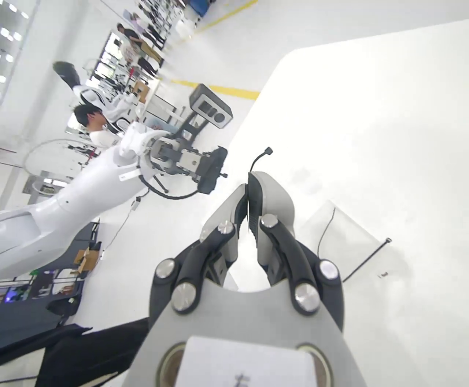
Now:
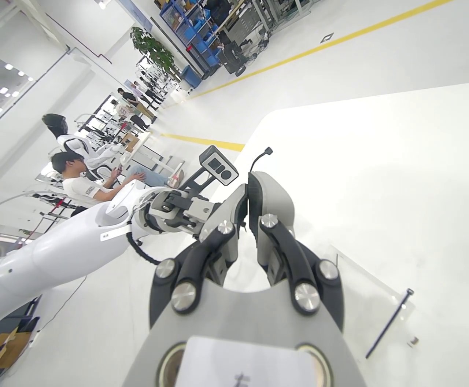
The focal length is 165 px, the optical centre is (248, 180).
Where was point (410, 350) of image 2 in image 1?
[379, 280]
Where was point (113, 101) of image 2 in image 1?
[115, 41]
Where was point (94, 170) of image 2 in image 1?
[114, 123]
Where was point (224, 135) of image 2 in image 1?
[238, 81]
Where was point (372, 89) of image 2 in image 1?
[429, 10]
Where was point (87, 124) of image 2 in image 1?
[96, 71]
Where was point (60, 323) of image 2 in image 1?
[116, 247]
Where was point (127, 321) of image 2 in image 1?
[165, 247]
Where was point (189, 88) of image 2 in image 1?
[197, 18]
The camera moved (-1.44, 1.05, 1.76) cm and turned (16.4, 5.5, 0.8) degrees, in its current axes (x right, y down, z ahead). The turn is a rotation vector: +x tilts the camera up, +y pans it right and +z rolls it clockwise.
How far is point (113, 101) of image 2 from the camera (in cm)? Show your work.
Same point in image 1: (115, 41)
Lens distortion: small
With the camera's turn undone = (115, 41) rotated by (-16.4, -5.5, -0.8) degrees = (112, 102)
Disparity in x = 112 - 113 = -1 px, too small to triangulate
Estimated depth ≈ 506.0 cm
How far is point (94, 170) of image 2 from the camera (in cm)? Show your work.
Same point in image 1: (114, 123)
Lens distortion: small
With the camera's turn undone = (114, 123) rotated by (-16.4, -5.5, -0.8) degrees = (94, 172)
Disparity in y = 172 - 170 = 2 px, too small to triangulate
Estimated depth ≈ 231.4 cm
